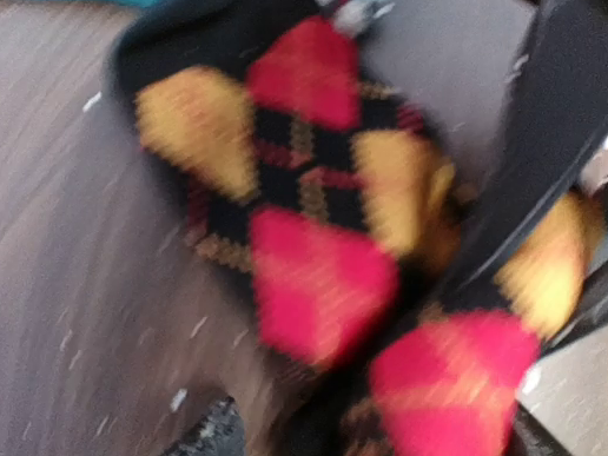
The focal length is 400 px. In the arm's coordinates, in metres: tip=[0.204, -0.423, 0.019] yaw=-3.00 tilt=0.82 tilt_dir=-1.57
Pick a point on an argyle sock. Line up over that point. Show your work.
Argyle sock: at (427, 421)
Where the gripper would land: (362, 417)
Error right in the image ≈ 0.007 m
Error up in the image ≈ 0.003 m
Image right, in the arm's axes = (cos(yaw), sin(yaw)) = (cos(-3.00), sin(-3.00)) = (-0.990, -0.141)
Image up, in the arm's axes = (-sin(yaw), cos(yaw)) = (0.141, -0.990)
Move = error right × image right + error up × image up = 0.007 × (-0.990, -0.141) + 0.003 × (0.141, -0.990) = (-0.007, -0.004) m
Goal = tip + move = (0.204, -0.423) + (-0.007, -0.004) = (0.197, -0.427) m
Length of the move = √((-0.007)² + (-0.004)²) = 0.008 m
Lined up before moving (within 0.02 m)? 0.008 < 0.02, so yes
